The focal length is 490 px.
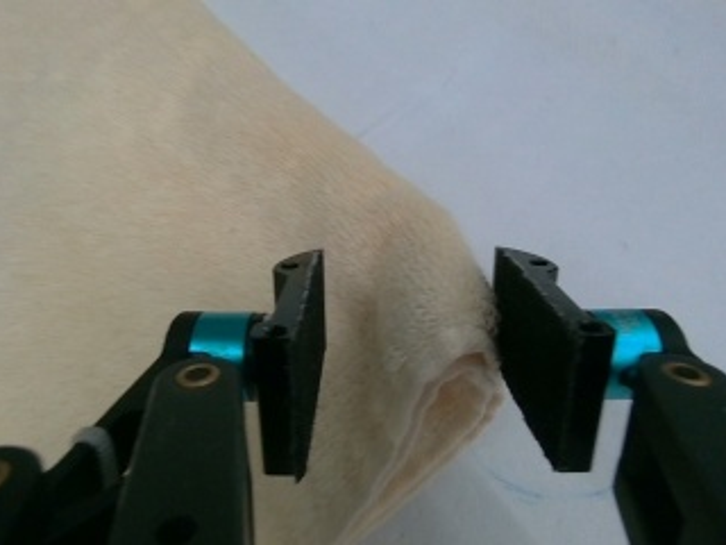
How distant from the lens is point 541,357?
3.27 inches

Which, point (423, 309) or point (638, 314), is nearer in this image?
point (638, 314)

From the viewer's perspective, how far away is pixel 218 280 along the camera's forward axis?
0.154 metres

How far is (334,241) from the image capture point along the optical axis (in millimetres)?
148

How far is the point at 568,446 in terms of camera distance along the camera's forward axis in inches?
3.01

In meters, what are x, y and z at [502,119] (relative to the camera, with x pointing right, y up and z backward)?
(0.049, 0.054, -0.175)

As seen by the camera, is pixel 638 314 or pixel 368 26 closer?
pixel 638 314

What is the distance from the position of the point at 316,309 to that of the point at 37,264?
11.6 centimetres

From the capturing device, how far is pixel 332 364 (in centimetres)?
12.6

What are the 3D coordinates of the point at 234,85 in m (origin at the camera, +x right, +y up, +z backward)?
(-0.048, 0.071, -0.185)

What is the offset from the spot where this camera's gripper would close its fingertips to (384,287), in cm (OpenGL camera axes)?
(-0.2, 0.3, -1.2)

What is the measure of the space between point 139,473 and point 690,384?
69 mm

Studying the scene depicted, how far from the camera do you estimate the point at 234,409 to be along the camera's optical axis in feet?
0.199

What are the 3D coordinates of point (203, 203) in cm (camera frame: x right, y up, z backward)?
(-5.5, 2.4, -16.9)

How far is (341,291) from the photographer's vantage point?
0.447 ft

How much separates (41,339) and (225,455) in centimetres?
12.5

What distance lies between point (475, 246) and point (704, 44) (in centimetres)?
12.6

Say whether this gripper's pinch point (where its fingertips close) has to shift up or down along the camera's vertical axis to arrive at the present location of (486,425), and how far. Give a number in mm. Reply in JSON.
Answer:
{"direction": "down", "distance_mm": 30}

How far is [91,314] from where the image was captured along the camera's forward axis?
147 millimetres

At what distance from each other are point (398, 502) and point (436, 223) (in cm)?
7.0

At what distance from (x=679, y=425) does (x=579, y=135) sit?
13.5cm

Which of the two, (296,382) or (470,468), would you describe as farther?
(470,468)

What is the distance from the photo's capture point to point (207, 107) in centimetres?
18.3

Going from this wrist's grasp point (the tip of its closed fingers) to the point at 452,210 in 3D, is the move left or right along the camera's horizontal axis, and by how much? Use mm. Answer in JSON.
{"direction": "right", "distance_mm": 21}

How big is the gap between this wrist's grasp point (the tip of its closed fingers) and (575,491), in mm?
69

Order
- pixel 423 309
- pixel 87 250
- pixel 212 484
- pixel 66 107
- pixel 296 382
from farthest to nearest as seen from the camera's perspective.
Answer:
1. pixel 66 107
2. pixel 87 250
3. pixel 423 309
4. pixel 296 382
5. pixel 212 484

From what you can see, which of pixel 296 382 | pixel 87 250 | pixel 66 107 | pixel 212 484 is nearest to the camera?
pixel 212 484
